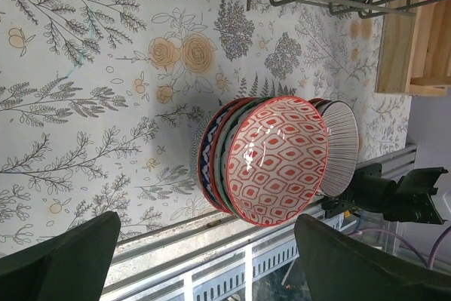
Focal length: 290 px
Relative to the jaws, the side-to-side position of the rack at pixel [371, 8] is 7.1 in to the right.
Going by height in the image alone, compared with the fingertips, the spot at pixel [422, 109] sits higher.
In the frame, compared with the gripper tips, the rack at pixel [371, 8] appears higher.
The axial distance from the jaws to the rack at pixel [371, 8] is 10.2 in.
